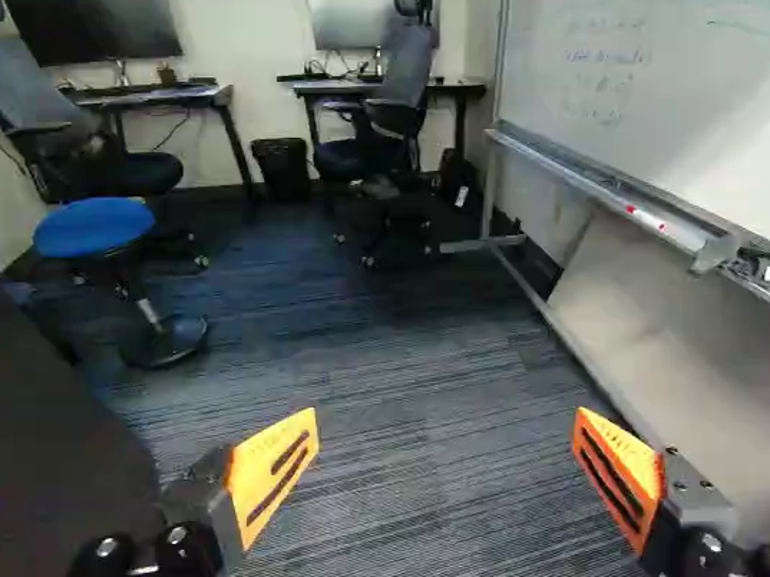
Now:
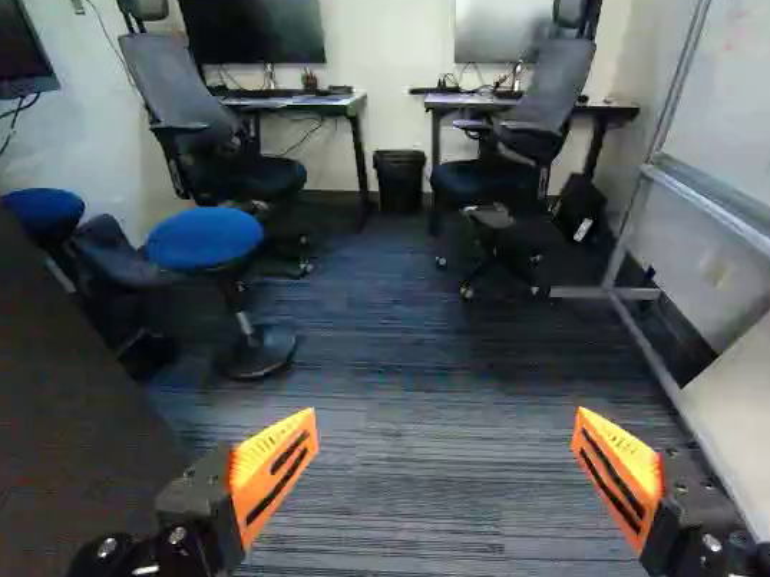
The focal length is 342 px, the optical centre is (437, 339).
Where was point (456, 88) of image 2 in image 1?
[323, 74]
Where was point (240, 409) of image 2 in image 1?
[166, 394]
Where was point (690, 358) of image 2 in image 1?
[550, 279]
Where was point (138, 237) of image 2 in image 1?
[1, 257]
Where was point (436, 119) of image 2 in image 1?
[309, 104]
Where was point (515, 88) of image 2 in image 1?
[378, 72]
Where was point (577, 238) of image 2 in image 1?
[458, 205]
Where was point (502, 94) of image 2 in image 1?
[367, 78]
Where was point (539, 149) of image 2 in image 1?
[405, 124]
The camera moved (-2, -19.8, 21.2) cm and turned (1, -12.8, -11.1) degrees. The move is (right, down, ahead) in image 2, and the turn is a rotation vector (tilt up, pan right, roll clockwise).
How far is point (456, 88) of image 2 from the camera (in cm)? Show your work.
Match in image 1: (323, 74)
Lens distortion: small
With the camera's turn undone = (323, 74) rotated by (-1, 12.8, 11.1) degrees = (453, 82)
Disparity in y = 82 - 88 = -6 px, too small to triangulate
Depth ≈ 230.1 cm
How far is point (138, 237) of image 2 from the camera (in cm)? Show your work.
Match in image 1: (1, 257)
Lens distortion: too large to triangulate
Depth ≈ 205.1 cm
